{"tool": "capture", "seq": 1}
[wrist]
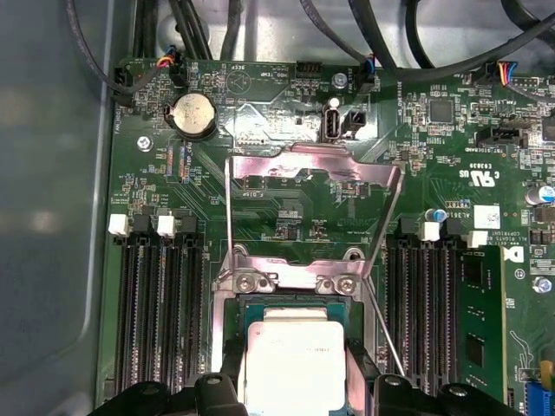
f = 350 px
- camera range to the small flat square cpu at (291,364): 149 mm.
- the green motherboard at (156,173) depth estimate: 165 mm.
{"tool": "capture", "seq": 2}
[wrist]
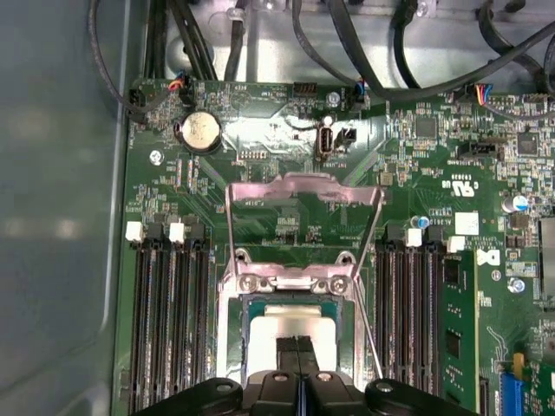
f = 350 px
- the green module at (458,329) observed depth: 160 mm.
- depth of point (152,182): 182 mm.
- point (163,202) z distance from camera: 182 mm.
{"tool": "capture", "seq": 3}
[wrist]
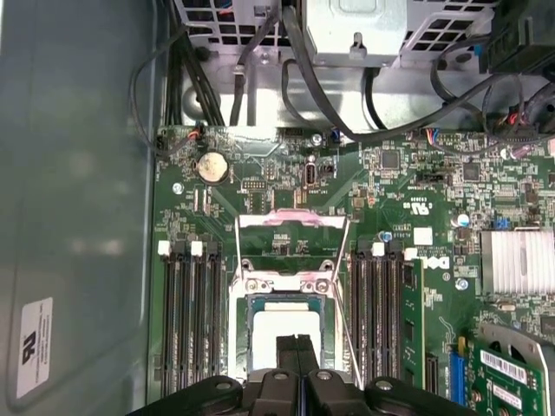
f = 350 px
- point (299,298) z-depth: 225 mm.
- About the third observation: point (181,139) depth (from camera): 237 mm.
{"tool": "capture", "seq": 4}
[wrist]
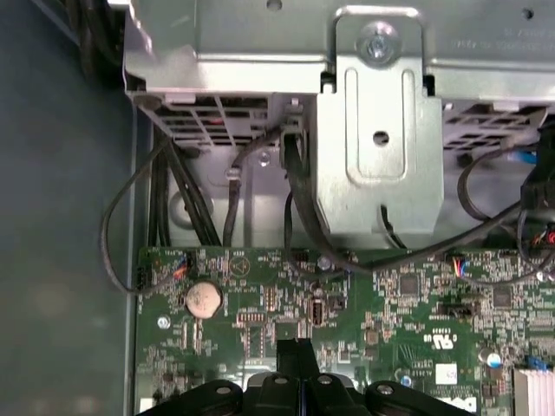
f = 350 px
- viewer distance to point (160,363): 200 mm.
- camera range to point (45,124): 123 mm.
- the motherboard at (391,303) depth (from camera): 206 mm.
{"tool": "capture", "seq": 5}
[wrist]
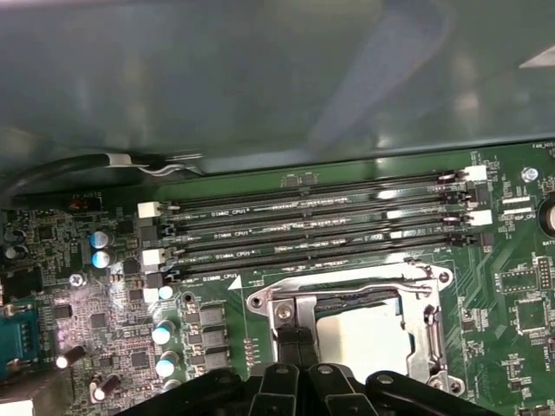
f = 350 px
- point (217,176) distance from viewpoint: 164 mm.
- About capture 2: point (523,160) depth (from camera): 189 mm.
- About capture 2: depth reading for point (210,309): 176 mm.
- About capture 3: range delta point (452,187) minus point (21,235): 129 mm.
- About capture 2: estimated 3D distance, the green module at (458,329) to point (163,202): 158 mm.
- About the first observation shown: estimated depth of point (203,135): 165 mm.
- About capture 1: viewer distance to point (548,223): 168 mm.
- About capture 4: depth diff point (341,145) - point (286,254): -76 mm.
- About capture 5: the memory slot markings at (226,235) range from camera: 164 mm.
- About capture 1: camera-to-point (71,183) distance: 138 mm.
